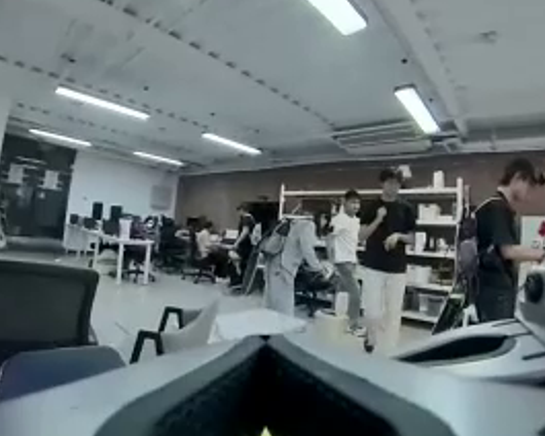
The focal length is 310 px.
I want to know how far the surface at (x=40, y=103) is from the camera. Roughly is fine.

429 cm

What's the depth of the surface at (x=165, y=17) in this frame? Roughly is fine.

233 cm

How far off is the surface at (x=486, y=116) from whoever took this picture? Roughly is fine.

374 cm

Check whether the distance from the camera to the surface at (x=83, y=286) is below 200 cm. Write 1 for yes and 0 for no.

1

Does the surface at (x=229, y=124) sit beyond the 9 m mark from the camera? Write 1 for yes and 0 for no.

0

